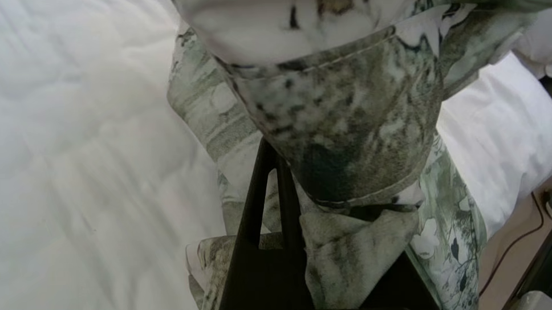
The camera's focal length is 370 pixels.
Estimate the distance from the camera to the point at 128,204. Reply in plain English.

The distance from the camera to the point at 128,204 is 12.6in.

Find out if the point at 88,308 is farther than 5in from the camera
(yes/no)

Yes.

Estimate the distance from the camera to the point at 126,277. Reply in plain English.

The z-distance from the camera to the point at 126,277 is 11.7in.

